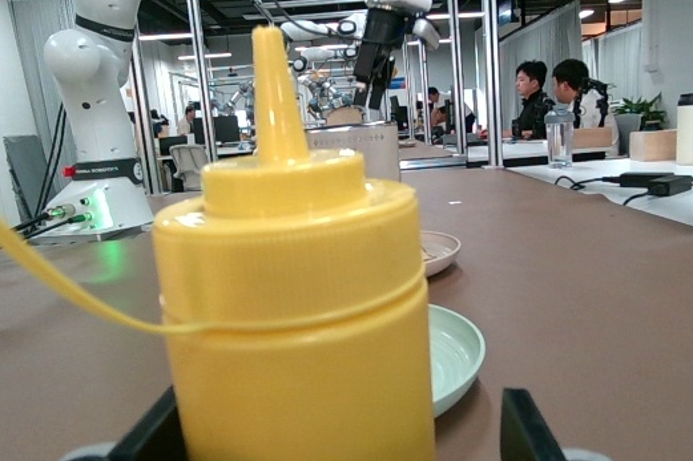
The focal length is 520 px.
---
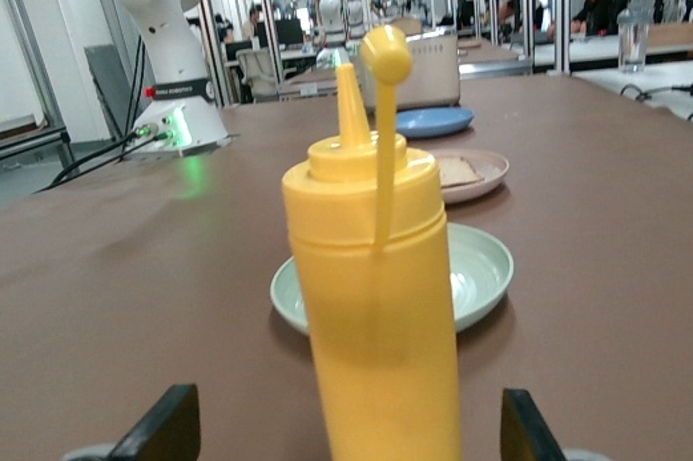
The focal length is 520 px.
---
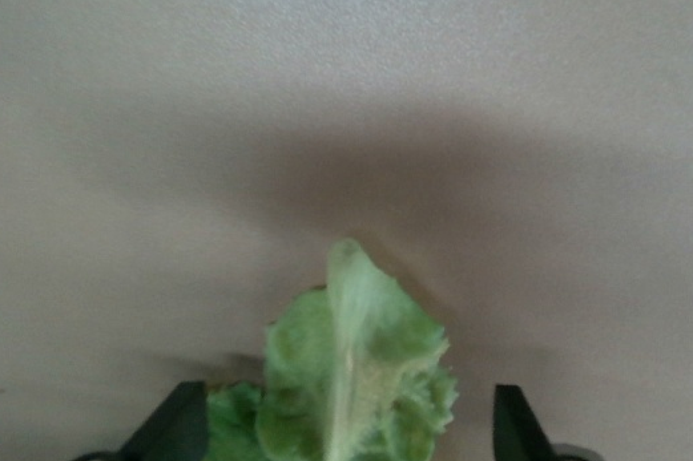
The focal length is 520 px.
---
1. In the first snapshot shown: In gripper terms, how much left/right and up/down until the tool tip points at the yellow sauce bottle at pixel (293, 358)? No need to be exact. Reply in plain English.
It needs 8 millimetres to the left and 40 millimetres up.
